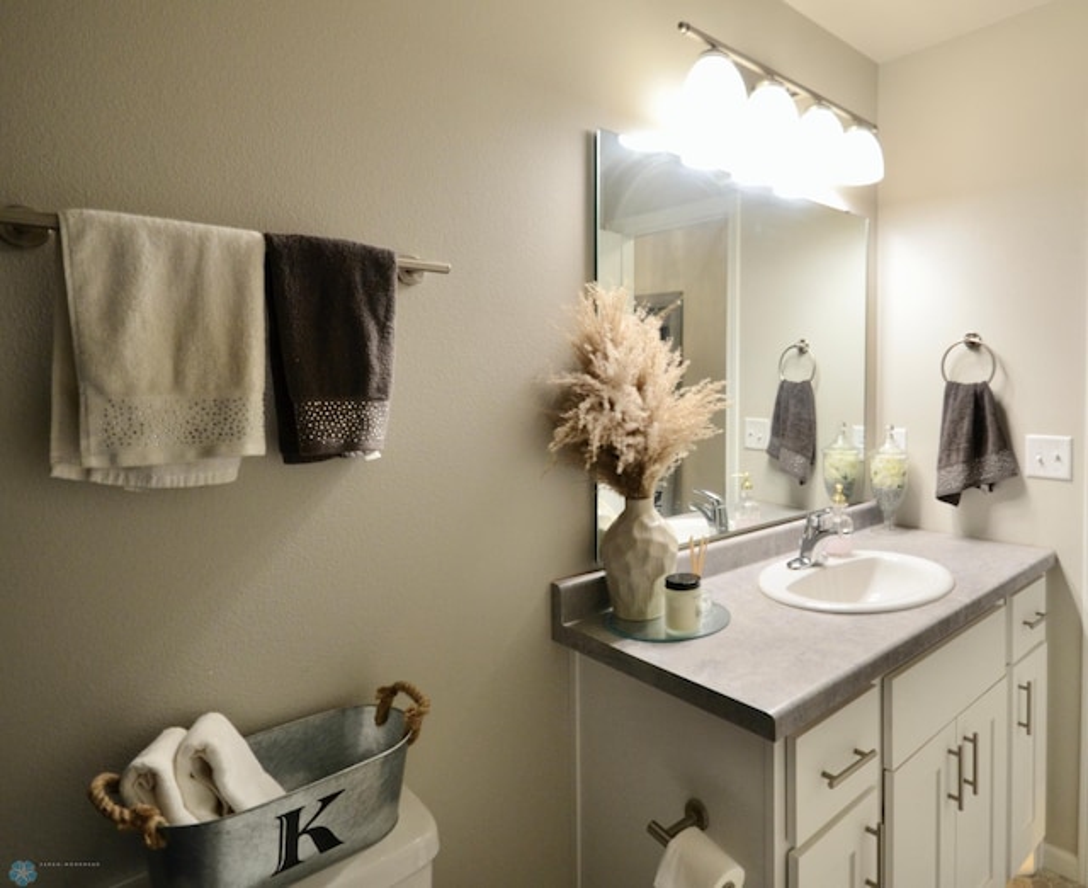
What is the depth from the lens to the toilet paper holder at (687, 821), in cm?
114.7
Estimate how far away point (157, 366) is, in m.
0.85
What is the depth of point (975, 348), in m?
1.97
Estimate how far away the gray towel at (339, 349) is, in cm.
99.5
